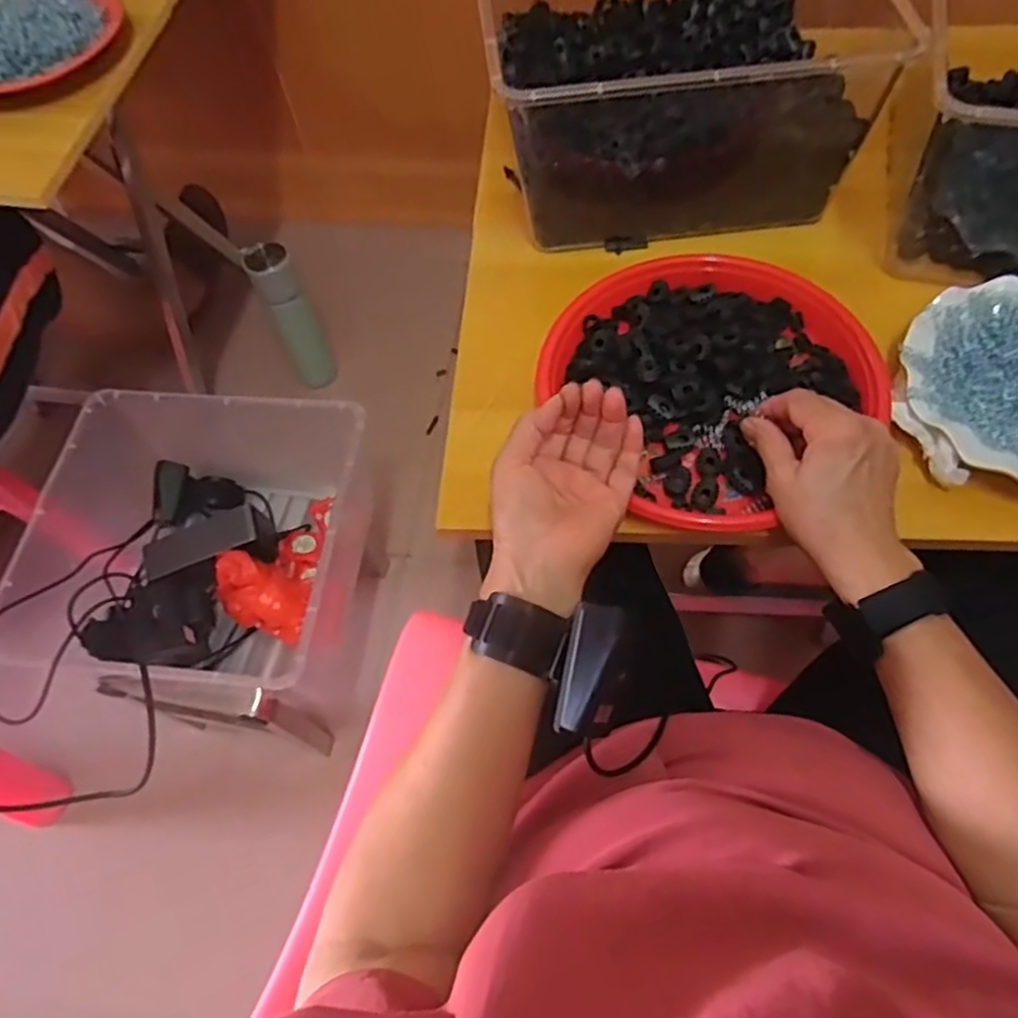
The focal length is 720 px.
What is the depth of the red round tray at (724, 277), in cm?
52.9
